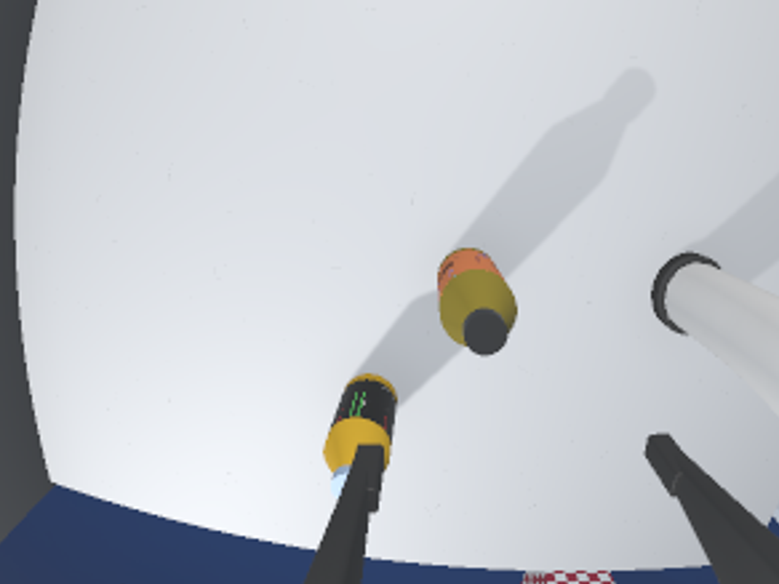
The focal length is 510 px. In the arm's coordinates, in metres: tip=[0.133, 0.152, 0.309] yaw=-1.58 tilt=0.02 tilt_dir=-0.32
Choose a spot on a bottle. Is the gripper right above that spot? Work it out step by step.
Bottle: pixel (476, 297)
Where the gripper would land: (471, 295)
Gap right in the picture ≈ 0.003 m
Gap up in the picture ≈ -0.001 m
Picture right, in the arm's axes = (cos(yaw), sin(yaw)) = (cos(-1.58), sin(-1.58)) = (-0.009, -1.000)
Picture up, in the arm's axes = (-sin(yaw), cos(yaw)) = (1.000, -0.009)
Move = gap right × picture right + gap up × picture up = 0.003 × (-0.009, -1.000) + (-0.001) × (1.000, -0.009) = (-0.001, -0.003) m
Goal = tip + move = (0.133, 0.152) + (-0.001, -0.003) = (0.132, 0.149) m
Distance to move = √((-0.001)² + (-0.003)²) = 0.003 m
Lined up (within 0.02 m)? 0.003 < 0.02, so yes
